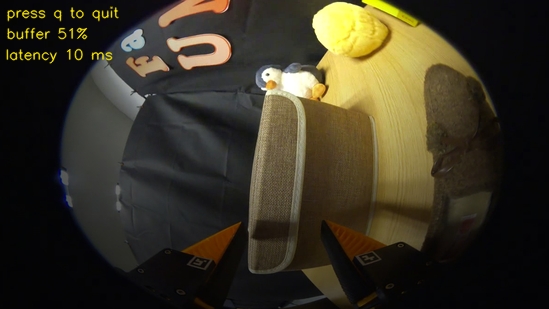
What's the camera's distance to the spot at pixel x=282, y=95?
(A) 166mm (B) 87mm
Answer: (A)
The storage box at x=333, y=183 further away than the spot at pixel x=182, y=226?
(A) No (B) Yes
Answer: (A)
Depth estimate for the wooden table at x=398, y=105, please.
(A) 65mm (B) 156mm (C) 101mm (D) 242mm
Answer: (B)
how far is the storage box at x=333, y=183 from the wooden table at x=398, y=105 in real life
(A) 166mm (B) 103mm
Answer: (A)
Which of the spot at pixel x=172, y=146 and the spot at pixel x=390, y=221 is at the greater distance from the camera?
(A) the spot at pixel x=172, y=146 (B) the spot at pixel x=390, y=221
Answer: (A)
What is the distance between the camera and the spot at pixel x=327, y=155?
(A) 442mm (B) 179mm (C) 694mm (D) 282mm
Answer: (B)
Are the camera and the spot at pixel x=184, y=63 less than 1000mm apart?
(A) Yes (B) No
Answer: (A)
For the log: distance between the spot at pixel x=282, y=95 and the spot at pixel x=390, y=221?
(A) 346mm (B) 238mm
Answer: (B)
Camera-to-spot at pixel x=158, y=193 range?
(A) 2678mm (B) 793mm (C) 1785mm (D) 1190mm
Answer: (B)
